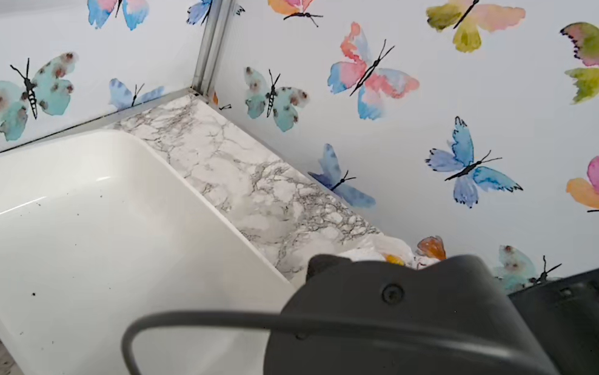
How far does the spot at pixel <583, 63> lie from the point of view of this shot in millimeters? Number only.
612

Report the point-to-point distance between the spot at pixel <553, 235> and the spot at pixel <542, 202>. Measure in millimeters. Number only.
56

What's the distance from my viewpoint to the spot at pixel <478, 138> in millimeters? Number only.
699

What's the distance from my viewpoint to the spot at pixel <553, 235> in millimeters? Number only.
708

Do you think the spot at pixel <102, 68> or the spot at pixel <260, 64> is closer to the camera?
spot at pixel <102, 68>

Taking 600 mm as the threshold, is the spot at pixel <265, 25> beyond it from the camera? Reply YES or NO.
YES

